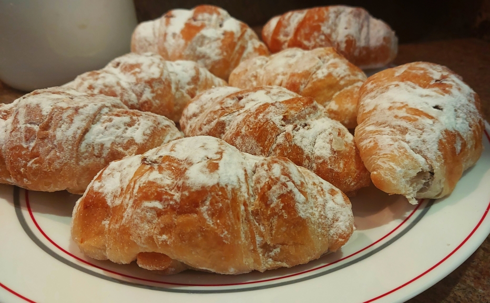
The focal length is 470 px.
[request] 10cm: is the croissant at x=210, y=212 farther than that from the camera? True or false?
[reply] True
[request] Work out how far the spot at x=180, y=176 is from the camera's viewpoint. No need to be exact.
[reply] 18cm
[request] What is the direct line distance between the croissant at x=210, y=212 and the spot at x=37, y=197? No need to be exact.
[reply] 10cm
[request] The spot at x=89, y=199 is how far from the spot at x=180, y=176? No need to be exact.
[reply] 4cm
